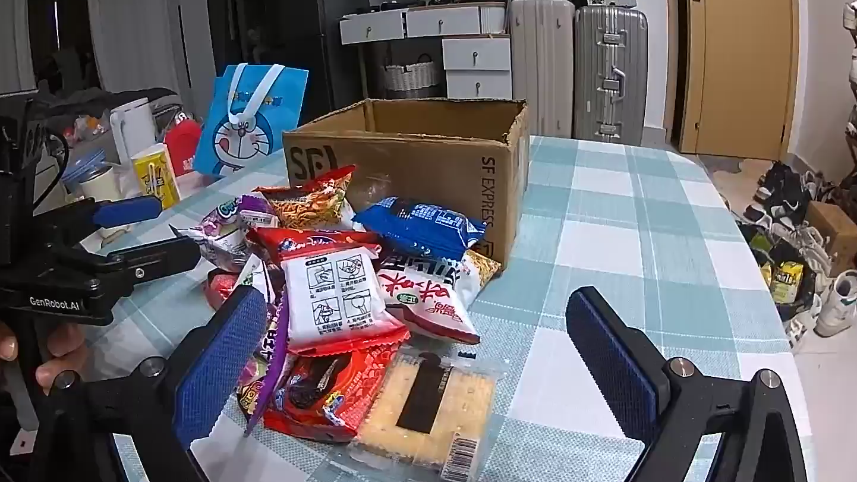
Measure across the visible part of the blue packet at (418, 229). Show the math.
True size: about 3.5 cm
Endpoints: (412, 254), (425, 203)
Size in pixels = sqrt((425 - 412)^2 + (254 - 203)^2) = 53 px
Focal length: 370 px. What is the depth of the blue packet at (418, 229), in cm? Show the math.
Depth = focal length * true size / size in pixels = 370 * 3.5 / 53 = 24.4 cm
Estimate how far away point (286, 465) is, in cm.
15.3
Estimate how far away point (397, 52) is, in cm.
248.3
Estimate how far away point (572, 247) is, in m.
0.327
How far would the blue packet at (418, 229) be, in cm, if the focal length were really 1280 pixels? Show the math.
Depth = focal length * true size / size in pixels = 1280 * 3.5 / 53 = 84.5 cm
